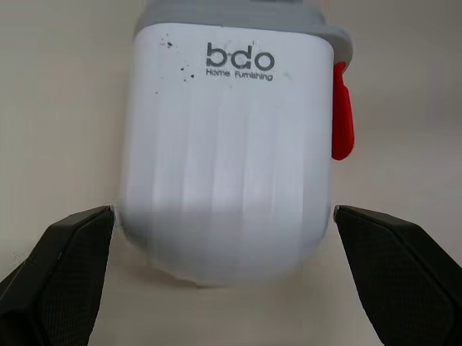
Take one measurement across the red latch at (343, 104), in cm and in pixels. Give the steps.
True size ≈ 3.1 cm
Opposite edges: (343, 62), (343, 159)
Apparent size = 159 - 62 = 97 px
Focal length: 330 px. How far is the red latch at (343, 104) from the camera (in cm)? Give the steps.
Distance = focal length * true size / apparent size = 330 * 3.1 / 97 = 10.5 cm
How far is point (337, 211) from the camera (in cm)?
10.3
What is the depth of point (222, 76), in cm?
9.0
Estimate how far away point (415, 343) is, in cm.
6.6
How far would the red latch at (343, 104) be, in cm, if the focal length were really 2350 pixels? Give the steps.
Distance = focal length * true size / apparent size = 2350 * 3.1 / 97 = 75.1 cm
